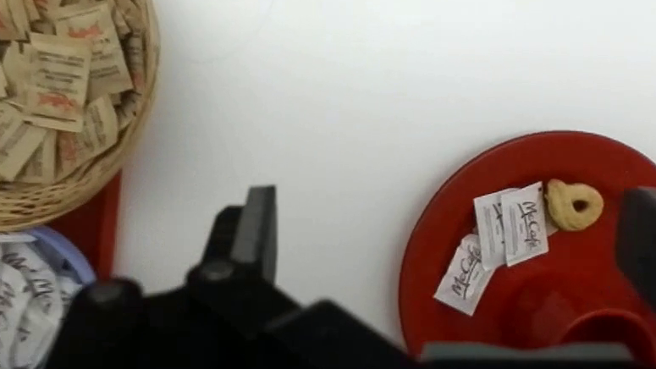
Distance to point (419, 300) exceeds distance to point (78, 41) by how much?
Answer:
Approx. 10.0 cm
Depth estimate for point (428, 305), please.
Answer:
Approx. 52.4 cm
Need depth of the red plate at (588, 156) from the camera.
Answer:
Approx. 51.1 cm
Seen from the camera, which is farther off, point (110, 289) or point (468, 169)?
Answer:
Point (468, 169)
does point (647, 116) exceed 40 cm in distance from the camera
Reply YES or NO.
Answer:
YES
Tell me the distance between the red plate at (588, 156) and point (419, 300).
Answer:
Approx. 18.3 cm
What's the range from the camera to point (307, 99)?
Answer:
Approx. 50.3 cm
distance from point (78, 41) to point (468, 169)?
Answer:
Approx. 30.9 cm
